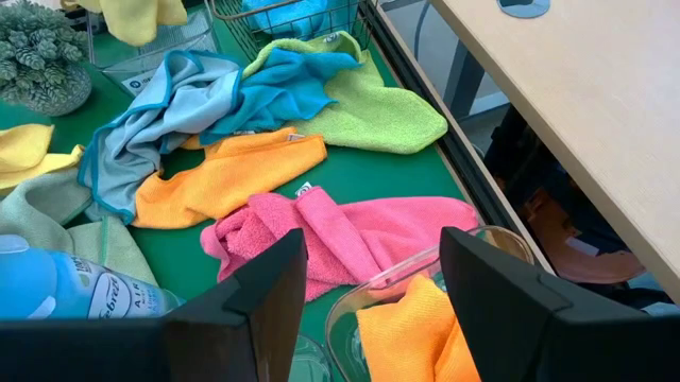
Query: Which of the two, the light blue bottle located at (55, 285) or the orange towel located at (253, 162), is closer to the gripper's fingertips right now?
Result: light blue bottle
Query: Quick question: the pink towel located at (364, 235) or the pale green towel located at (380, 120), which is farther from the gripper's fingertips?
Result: pale green towel
